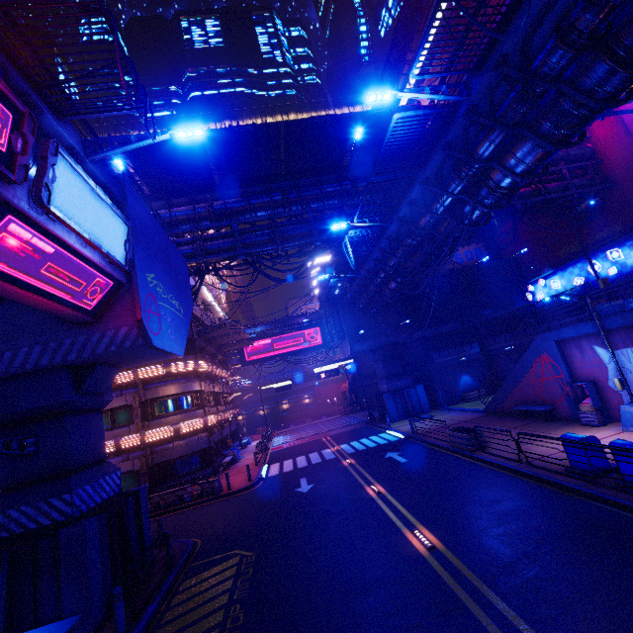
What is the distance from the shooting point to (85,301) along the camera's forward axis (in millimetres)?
9094

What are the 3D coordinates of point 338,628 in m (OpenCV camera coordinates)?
(0.47, 6.60, 6.70)

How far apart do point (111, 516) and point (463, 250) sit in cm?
3898

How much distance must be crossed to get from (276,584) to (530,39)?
53.7 feet

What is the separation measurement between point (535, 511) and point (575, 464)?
279 cm

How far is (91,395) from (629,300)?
22.2 m

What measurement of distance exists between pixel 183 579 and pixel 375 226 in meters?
17.2

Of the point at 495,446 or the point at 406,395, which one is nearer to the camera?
the point at 495,446

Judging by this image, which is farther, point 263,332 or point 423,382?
point 263,332

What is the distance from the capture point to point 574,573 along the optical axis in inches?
260

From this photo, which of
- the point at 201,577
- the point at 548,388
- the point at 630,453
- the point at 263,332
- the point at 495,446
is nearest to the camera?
the point at 630,453

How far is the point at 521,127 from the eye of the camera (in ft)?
33.4

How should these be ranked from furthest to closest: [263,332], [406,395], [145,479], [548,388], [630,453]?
[263,332] > [406,395] > [145,479] > [548,388] > [630,453]

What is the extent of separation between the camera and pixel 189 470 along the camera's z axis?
81.1 ft

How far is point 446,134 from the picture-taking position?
11.3 metres

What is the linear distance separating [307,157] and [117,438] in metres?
23.7

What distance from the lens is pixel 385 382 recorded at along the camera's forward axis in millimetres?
31297

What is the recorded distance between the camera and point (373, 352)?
106ft

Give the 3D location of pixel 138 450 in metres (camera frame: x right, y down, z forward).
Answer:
(-13.28, 10.02, 23.67)

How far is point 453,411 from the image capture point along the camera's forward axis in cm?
2745

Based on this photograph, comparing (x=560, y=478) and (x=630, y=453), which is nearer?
(x=630, y=453)

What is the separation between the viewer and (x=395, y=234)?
61.0ft

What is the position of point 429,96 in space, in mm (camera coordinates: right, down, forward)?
(3489, -6779, 9750)
